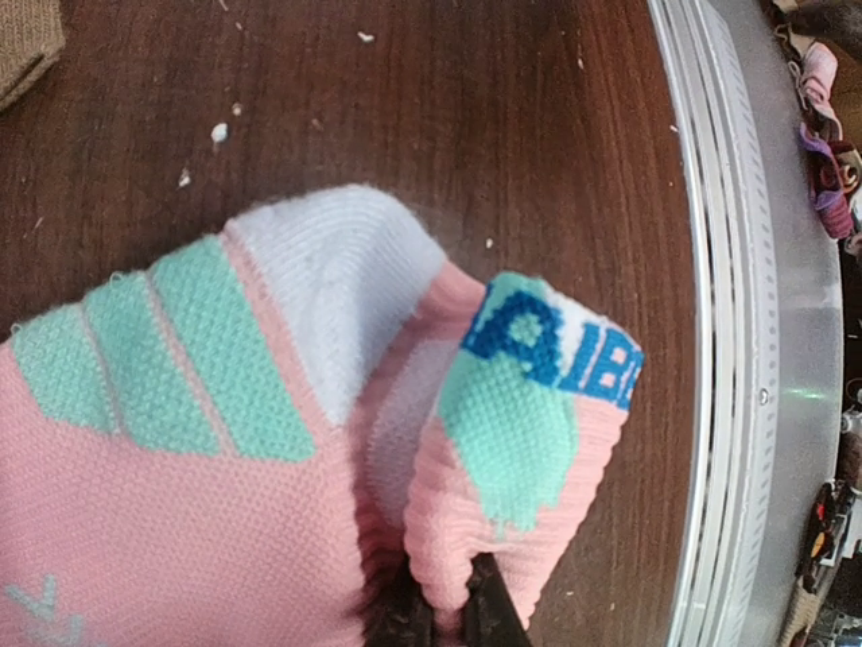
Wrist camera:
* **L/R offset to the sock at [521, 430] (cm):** 1.2 right
